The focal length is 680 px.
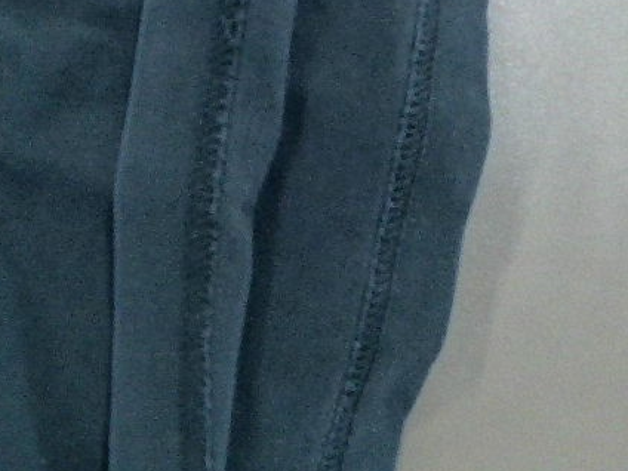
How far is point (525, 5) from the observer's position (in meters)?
0.17

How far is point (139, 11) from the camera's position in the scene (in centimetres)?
14.4

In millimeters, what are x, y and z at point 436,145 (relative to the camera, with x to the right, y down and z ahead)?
(27, -20, 149)

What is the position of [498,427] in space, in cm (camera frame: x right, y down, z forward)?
(4.6, 4.8, 17.4)

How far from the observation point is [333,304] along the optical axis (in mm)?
153

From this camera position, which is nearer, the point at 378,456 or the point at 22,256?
the point at 22,256

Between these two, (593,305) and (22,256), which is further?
(593,305)

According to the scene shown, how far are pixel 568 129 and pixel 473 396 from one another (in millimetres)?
71

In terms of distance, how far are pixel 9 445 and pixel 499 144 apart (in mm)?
129

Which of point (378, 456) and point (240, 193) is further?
point (378, 456)

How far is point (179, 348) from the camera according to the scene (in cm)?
14.7

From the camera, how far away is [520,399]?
0.17 metres

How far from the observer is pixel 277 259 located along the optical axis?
0.497ft

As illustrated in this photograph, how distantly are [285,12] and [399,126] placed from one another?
3.5 centimetres

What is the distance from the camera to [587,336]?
0.18 m

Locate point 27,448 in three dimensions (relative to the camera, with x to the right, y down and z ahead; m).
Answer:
(-0.060, 0.044, 0.146)

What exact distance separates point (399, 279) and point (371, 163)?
27 mm

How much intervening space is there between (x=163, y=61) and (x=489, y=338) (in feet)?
0.33

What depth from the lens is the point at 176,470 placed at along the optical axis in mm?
149

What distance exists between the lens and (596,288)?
175 millimetres

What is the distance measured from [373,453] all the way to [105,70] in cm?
10.7
